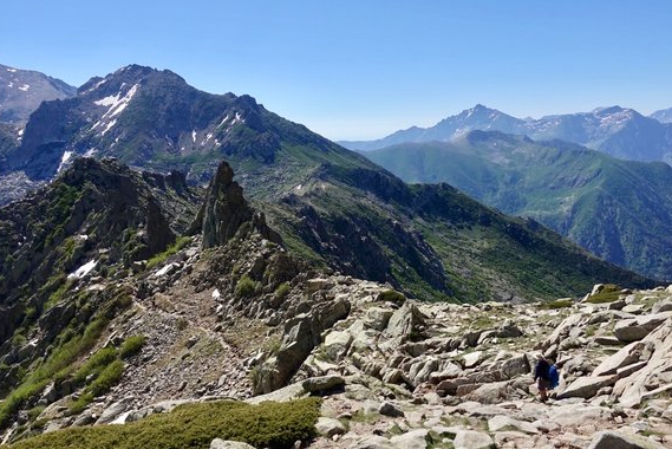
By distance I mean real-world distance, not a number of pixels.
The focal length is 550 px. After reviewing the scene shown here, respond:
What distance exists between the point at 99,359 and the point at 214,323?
11165 millimetres

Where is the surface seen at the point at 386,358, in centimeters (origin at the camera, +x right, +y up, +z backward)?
(291, -773, -3152)

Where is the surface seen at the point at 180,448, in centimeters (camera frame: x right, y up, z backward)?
(-499, -717, -1741)

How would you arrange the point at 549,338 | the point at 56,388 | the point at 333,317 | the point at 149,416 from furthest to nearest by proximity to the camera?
the point at 56,388 > the point at 333,317 > the point at 549,338 > the point at 149,416

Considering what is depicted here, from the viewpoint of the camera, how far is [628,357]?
23.8 m

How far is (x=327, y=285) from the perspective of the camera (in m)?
47.5

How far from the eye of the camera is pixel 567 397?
22.9 m

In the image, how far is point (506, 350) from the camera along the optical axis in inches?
1162

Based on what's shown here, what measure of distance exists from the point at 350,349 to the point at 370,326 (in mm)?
3332

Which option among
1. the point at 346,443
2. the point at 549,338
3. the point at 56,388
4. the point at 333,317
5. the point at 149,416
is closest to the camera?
the point at 346,443

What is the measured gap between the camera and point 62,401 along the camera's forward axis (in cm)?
4727

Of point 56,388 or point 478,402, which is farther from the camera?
point 56,388

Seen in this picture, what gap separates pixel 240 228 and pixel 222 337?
26.2 m

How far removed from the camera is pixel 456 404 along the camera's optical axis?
938 inches

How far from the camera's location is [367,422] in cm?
1908

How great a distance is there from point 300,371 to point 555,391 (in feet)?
46.8

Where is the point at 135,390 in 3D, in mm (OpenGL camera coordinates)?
(-15524, -12849, -42027)

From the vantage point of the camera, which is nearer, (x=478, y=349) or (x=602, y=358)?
(x=602, y=358)

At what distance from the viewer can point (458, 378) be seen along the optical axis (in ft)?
85.7

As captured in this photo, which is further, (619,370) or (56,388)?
(56,388)

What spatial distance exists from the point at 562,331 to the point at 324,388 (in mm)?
14868

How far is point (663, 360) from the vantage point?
22.0 m

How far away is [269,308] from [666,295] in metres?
29.0
